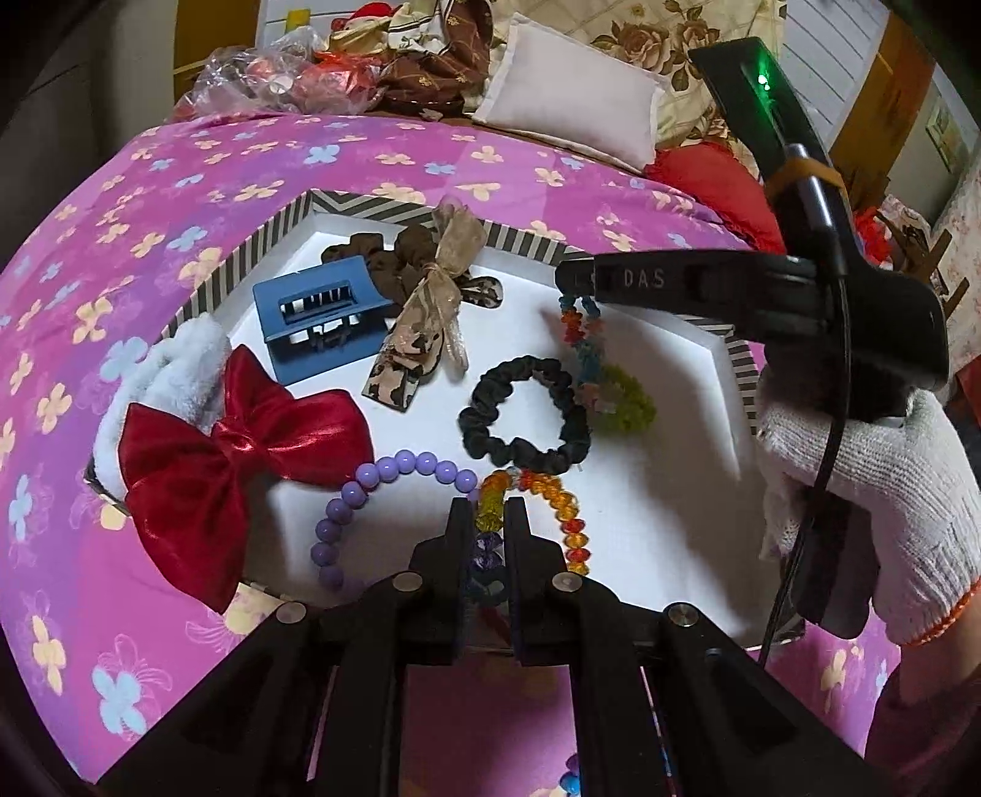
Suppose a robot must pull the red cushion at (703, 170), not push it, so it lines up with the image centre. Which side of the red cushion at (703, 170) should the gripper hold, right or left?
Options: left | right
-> left
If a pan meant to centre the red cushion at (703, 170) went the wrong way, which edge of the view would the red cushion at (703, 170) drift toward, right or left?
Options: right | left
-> right
